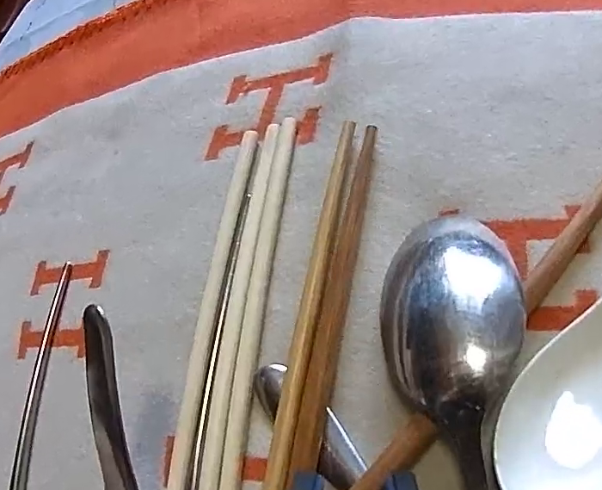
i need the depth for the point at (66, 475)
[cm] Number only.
16.4

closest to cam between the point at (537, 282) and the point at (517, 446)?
point at (517, 446)

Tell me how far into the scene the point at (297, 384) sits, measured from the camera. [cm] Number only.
14.3

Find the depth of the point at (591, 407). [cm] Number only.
11.4

